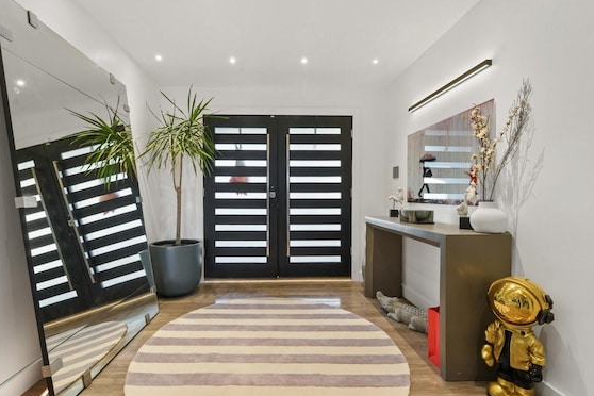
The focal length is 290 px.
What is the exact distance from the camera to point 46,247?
1581mm

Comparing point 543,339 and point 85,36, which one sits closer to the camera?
point 543,339

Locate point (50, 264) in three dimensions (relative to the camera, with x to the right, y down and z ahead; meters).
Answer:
(-1.41, 0.38, 1.60)

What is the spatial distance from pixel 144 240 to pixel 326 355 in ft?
6.30

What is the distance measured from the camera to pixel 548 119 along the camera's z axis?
5.53 feet

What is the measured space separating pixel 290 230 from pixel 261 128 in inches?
54.3

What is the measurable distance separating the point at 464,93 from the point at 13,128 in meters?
2.97

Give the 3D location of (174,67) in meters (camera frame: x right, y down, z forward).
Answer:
(-1.36, -1.43, 3.17)

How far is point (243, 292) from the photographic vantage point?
133 inches

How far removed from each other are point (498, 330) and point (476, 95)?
161 cm

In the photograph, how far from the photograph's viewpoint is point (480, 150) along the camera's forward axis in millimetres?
2107

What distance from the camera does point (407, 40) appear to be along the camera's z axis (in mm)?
2777

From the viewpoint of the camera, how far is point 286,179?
151 inches

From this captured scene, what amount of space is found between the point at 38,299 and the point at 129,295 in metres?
0.95

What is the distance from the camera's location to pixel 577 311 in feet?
4.97

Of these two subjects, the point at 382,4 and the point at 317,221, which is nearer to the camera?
the point at 382,4

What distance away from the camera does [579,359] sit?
150cm

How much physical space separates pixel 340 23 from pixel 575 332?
98.9 inches

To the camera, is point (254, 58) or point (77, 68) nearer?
point (77, 68)

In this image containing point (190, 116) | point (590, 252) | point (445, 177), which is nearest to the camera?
point (590, 252)

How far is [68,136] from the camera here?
1869 millimetres

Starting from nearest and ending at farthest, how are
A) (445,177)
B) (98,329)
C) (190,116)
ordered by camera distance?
(98,329) < (445,177) < (190,116)

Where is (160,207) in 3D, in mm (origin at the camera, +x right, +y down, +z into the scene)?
(-1705, 113, 3561)
